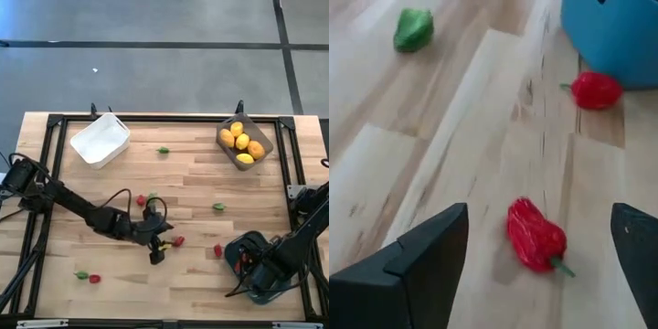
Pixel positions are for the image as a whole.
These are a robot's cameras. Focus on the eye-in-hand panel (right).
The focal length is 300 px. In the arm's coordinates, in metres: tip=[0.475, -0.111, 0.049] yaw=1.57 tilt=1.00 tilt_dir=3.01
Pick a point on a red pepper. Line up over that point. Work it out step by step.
Red pepper: at (535, 236)
Where the gripper would land: (515, 267)
Offset right in the image ~ 0.007 m
Offset up in the image ~ 0.010 m
Image right, in the arm's axes = (cos(yaw), sin(yaw)) = (cos(1.57), sin(1.57)) = (0.001, 1.000)
Image up, in the arm's axes = (-sin(yaw), cos(yaw)) = (-1.000, 0.001)
Move = offset right * image right + offset up * image up = 0.007 * (0.001, 1.000) + 0.010 * (-1.000, 0.001) = (-0.010, 0.007) m
Goal = tip + move = (0.475, -0.111) + (-0.010, 0.007) = (0.465, -0.104) m
Length of the move = sqrt((-0.010)**2 + 0.007**2) = 0.012 m
Lined up before the move (within 0.02 m)? 0.012 < 0.02, so yes
